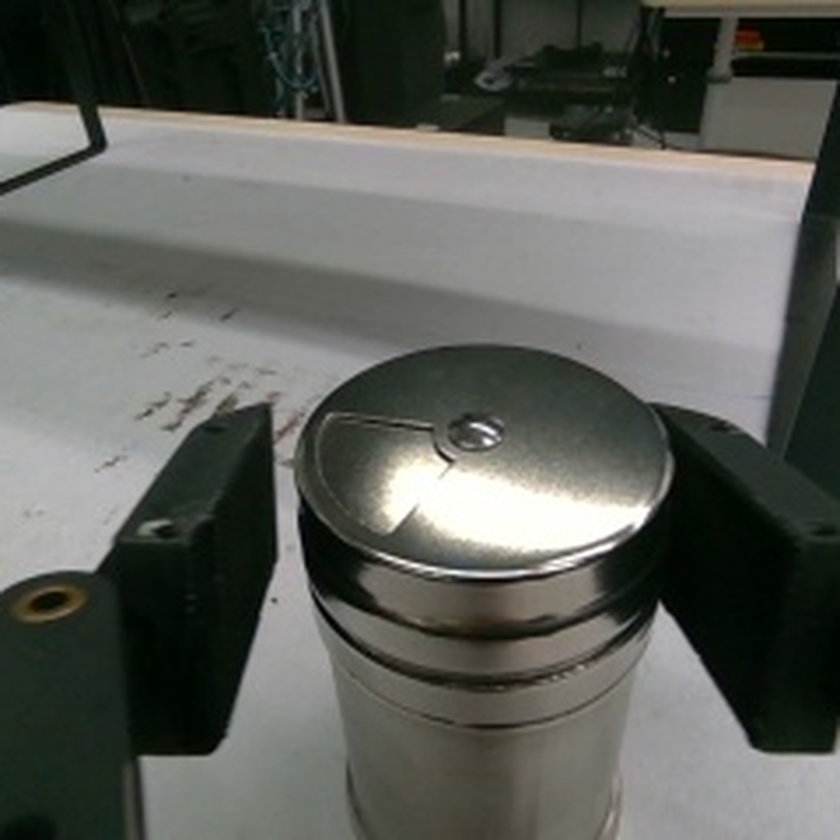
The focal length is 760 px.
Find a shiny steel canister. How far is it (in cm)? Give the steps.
Pixel: (484, 460)
Endpoints: (313, 593), (656, 593)
Size in pixels = 656 − 313 = 343 px
Real size ≈ 3.4 cm
Distance = focal length × real size / size in pixels = 760 × 3.4 / 343 = 7.5 cm
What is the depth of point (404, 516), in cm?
7.0
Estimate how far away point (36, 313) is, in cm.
29.1
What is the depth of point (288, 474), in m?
0.206
